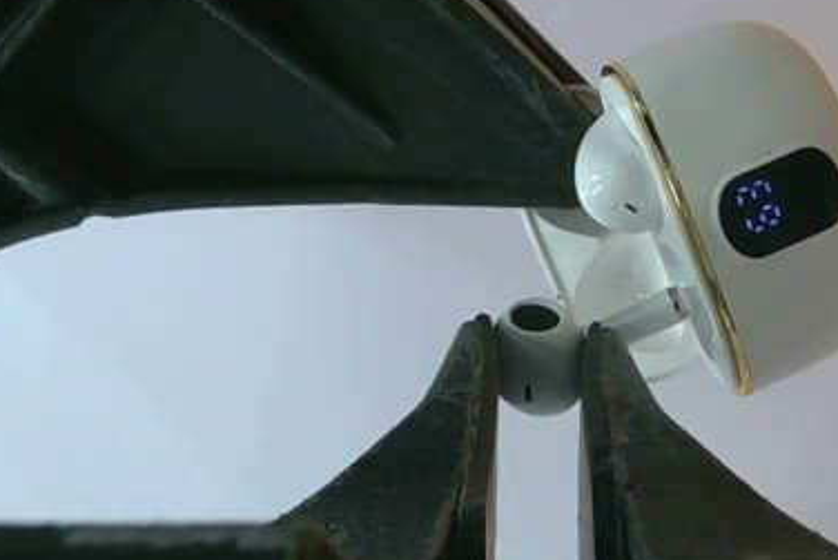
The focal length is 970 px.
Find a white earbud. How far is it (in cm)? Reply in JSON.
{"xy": [620, 204], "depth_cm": 14.2}
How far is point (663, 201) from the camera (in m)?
0.136
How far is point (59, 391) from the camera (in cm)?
62.1
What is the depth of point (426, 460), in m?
0.089
